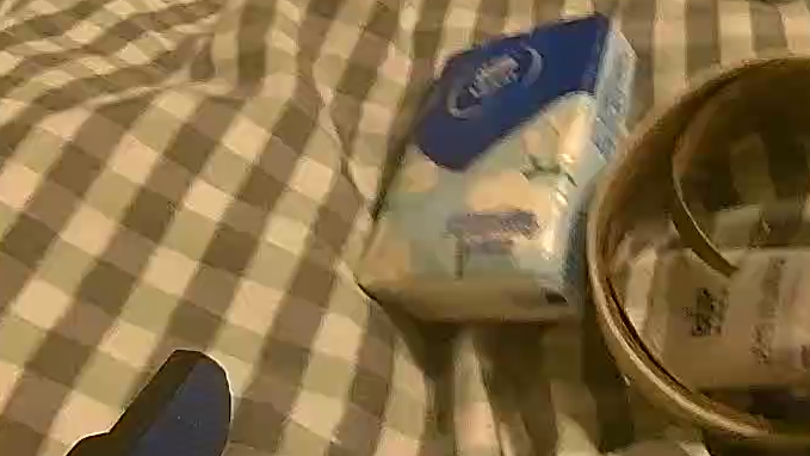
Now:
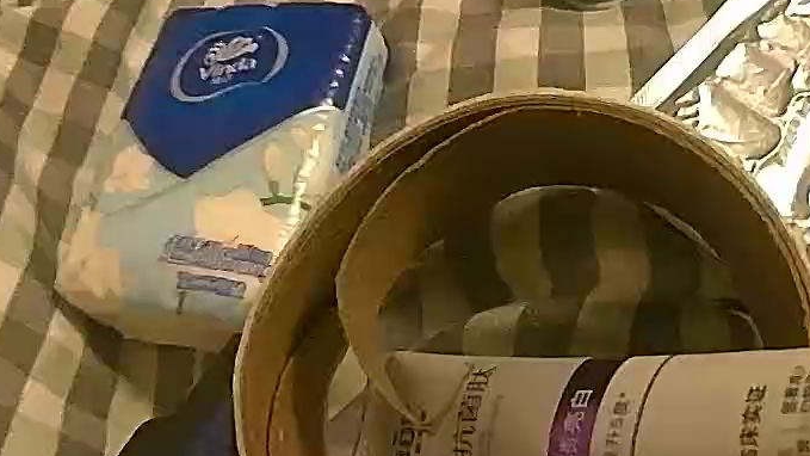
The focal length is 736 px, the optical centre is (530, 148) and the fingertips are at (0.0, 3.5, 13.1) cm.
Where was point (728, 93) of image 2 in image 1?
out of view
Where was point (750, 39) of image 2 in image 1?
out of view
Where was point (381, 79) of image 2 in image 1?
[630, 68]
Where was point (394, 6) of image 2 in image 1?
out of view
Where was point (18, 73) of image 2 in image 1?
[307, 22]
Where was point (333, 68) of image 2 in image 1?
[586, 67]
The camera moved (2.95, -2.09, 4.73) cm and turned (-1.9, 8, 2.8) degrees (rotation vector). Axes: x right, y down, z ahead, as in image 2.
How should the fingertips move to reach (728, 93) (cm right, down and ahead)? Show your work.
In image 1: out of view, so can't triangulate
Depth ≈ 13.9 cm
Right of the camera = (x - centre x) × depth / focal length = (728 - 530) × 13.9 / 736 = 3.7 cm
Down from the camera = (y - centre y) × depth / focal length = (93 - 148) × 13.9 / 736 = -1.0 cm
From the fingertips = (right, down, depth) - fingertips = (3.7, -1.0, 13.9) - (0.0, 3.5, 13.1) = (3.7, -4.5, 0.8) cm
Between the fingers? no
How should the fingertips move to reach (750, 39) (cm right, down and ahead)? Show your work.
In image 1: out of view, so can't triangulate
Depth ≈ 14.6 cm
Right of the camera ≈ 4.6 cm
Down from the camera ≈ -2.2 cm
From the fingertips = (right, down, depth) - fingertips = (4.6, -2.2, 14.6) - (0.0, 3.5, 13.1) = (4.6, -5.7, 1.5) cm
Between the fingers? no
